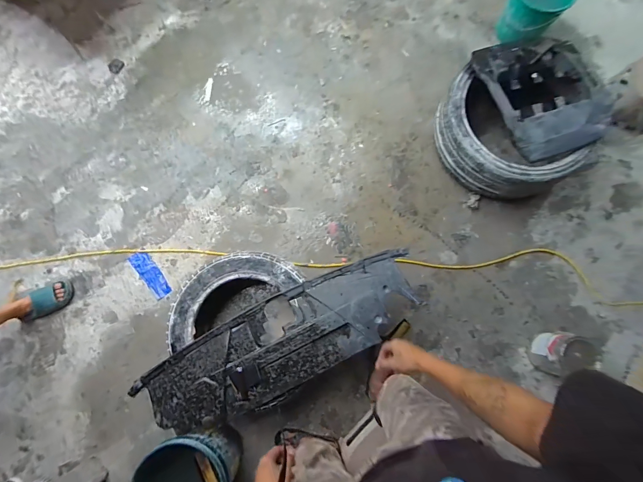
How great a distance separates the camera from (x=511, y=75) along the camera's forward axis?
1.39 meters

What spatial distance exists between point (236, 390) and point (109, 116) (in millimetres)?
1444

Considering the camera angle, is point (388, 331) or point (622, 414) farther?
point (388, 331)

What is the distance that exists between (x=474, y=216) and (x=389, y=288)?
591mm

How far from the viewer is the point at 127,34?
5.659 feet

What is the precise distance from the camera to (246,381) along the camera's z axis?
1206 millimetres

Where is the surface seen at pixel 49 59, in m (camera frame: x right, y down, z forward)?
(-1.406, -0.941, 1.719)

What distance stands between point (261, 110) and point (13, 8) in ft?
4.76

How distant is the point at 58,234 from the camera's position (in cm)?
154.5

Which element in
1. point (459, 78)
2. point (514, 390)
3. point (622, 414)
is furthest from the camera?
point (459, 78)

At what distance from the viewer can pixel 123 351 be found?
1448 mm

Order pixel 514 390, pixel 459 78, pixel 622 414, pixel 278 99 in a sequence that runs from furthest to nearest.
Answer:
1. pixel 278 99
2. pixel 459 78
3. pixel 514 390
4. pixel 622 414

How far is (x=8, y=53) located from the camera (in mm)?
1735

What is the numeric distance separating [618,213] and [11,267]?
2.82m

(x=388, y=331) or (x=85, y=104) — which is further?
(x=85, y=104)

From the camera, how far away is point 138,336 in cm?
145.9

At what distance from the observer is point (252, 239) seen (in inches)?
59.06

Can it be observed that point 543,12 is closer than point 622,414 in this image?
No

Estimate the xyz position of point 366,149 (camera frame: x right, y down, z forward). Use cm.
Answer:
(21.2, -43.6, 158.3)

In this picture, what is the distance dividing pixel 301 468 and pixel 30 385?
1.36m

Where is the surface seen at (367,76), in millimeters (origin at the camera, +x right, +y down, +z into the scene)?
(230, -830, 1677)

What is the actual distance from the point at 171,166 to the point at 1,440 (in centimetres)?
136.9

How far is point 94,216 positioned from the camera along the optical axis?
1.55 meters
